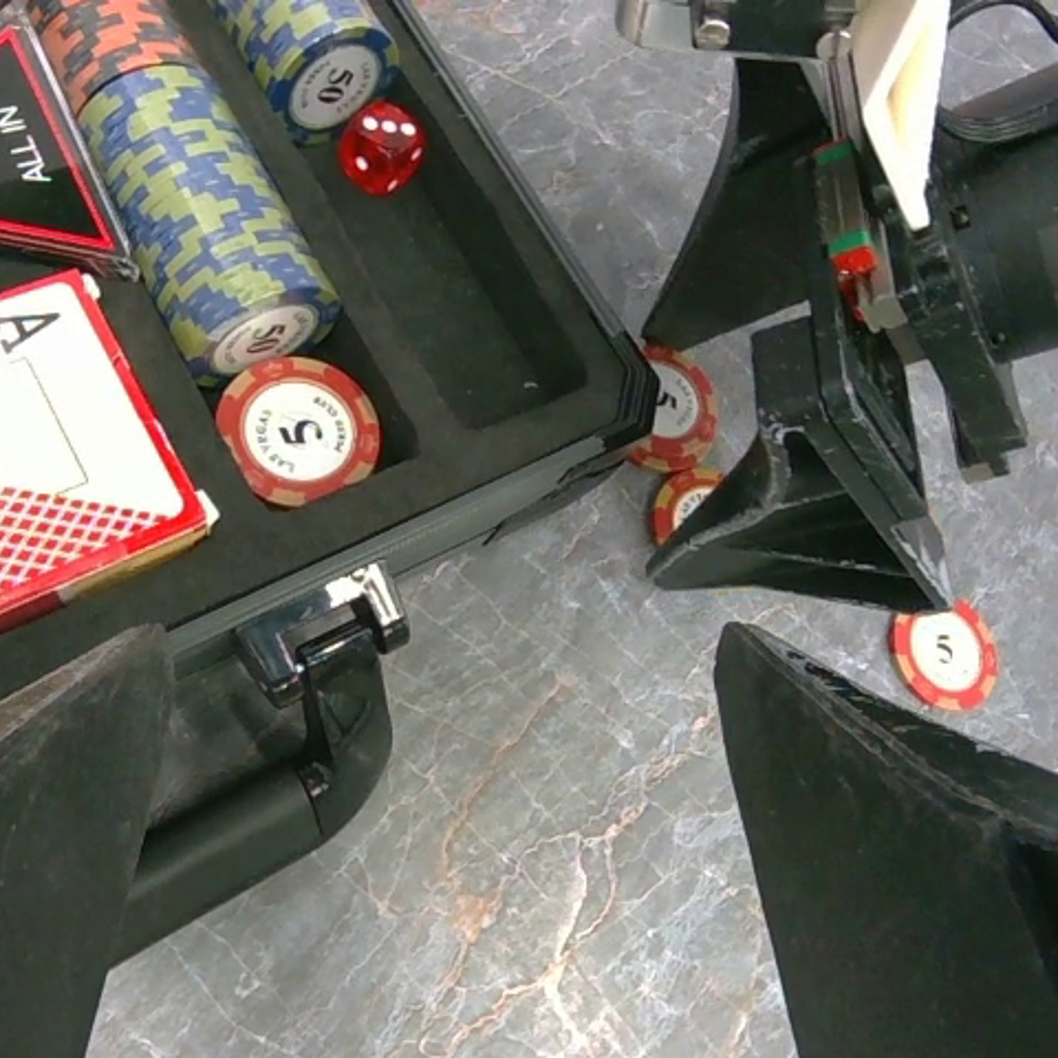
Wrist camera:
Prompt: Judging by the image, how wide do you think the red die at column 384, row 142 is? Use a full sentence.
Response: Measured across, the red die at column 384, row 142 comes to 2.3 cm.

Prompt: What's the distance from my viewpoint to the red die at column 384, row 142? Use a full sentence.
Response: The distance from the camera to the red die at column 384, row 142 comes out to 25.9 cm.

